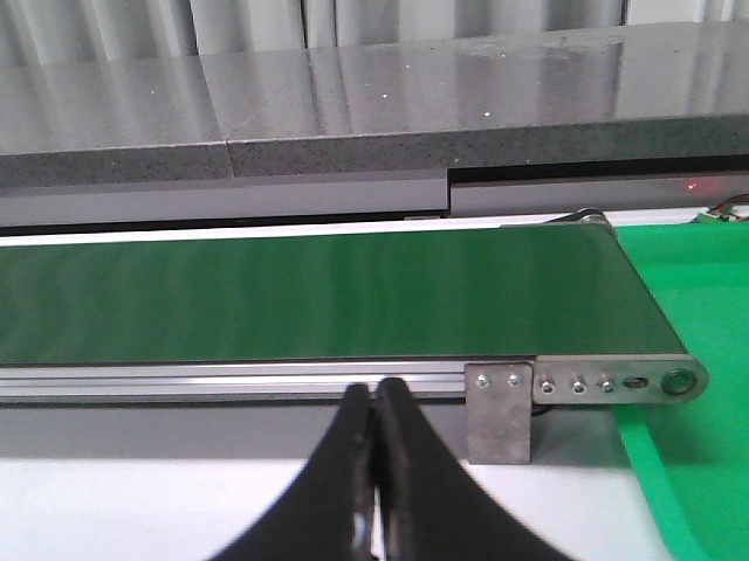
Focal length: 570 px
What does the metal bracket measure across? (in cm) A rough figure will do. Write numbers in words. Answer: three centimetres
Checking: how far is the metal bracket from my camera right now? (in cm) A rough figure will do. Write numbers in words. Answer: thirty-one centimetres
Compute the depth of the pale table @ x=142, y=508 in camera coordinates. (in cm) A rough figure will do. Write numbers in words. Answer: thirty-two centimetres
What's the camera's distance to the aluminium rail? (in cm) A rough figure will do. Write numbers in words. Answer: thirty-two centimetres
